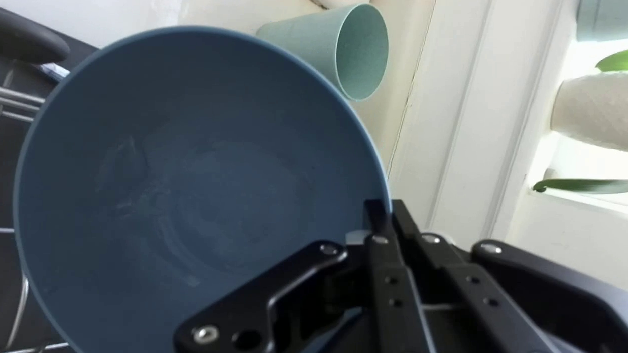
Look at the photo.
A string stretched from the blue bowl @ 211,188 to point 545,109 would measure 37 cm.
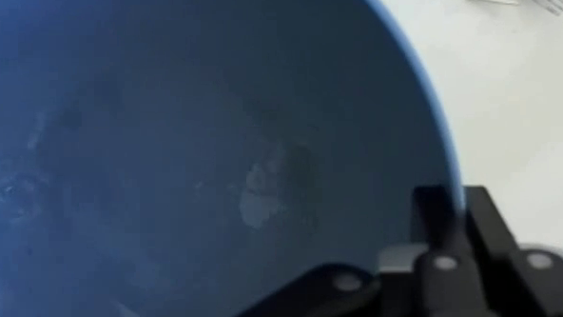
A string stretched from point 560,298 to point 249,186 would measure 11 cm.
